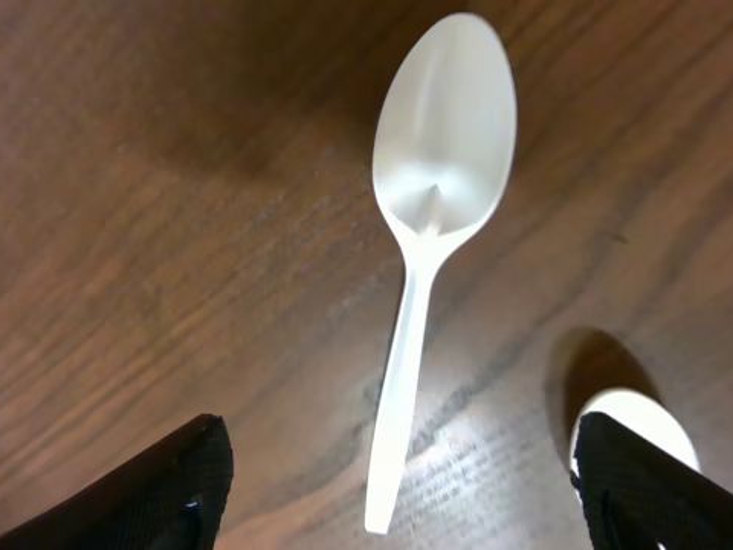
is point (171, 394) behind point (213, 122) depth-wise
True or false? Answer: true
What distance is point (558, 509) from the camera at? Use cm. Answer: around 16.8 centimeters
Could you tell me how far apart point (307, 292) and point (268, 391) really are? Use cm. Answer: around 3.9 centimeters
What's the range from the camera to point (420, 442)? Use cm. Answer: around 16.8 centimeters
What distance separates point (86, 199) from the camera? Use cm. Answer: around 16.4 centimeters
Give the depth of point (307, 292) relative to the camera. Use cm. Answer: around 16.1 centimeters
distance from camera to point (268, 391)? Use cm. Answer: around 17.2 centimeters
